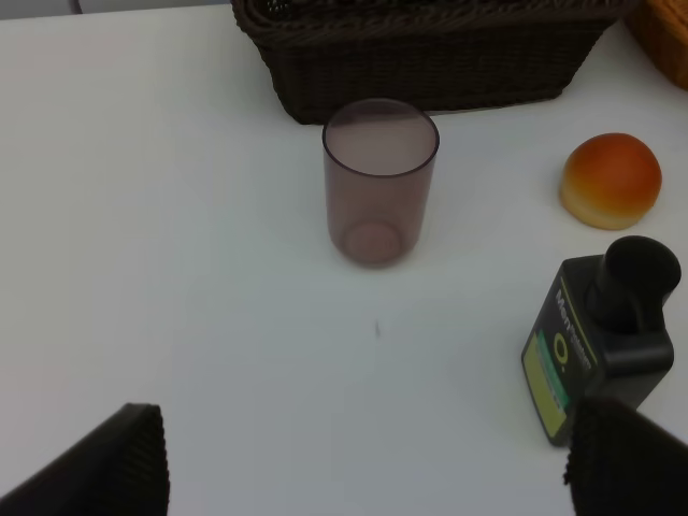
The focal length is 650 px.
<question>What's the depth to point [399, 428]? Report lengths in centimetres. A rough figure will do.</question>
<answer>36 cm</answer>
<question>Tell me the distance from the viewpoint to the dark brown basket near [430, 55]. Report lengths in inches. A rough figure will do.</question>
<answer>19 in</answer>
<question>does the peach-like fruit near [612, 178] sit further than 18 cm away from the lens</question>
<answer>Yep</answer>
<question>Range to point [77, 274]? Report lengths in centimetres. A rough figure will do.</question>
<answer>43 cm</answer>
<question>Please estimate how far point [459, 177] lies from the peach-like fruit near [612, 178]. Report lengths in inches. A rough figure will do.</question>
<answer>4 in</answer>
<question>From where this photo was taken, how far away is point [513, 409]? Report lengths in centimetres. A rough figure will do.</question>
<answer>37 cm</answer>
